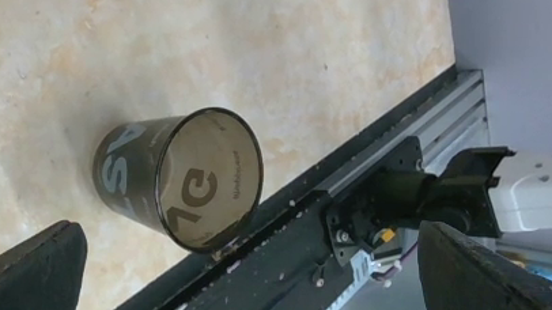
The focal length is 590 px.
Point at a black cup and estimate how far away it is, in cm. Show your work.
Location: (180, 162)
Opposite edges: (113, 129), (256, 205)
Size in the image = sqrt((256 - 113)**2 + (205 - 129)**2) = 162 px
Actual size ~ 10.7 cm
Depth = focal length * actual size / size in the image = 590 * 10.7 / 162 = 39.0 cm
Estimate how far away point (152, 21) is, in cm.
43.0
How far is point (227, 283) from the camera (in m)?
0.50
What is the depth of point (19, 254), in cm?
11.4
